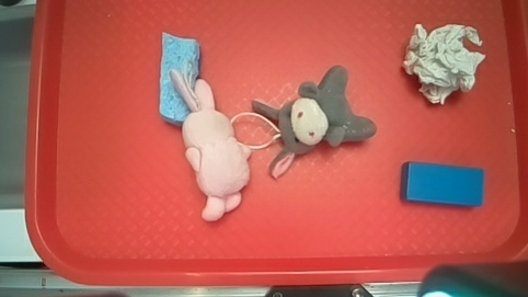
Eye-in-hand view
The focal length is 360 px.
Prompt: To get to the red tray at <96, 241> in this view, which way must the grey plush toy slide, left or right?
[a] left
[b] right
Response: a

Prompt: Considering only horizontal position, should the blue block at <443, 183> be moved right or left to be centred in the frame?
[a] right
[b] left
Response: b

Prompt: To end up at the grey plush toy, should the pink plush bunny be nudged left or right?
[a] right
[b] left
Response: a

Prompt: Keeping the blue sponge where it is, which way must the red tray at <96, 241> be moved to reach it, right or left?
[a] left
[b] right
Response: b

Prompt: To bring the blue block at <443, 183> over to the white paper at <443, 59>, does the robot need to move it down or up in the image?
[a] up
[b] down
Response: a

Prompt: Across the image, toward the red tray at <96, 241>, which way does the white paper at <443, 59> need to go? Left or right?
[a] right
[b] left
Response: b

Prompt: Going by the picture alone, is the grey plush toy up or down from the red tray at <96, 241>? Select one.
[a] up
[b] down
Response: a

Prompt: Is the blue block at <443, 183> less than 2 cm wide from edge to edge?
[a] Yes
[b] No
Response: b

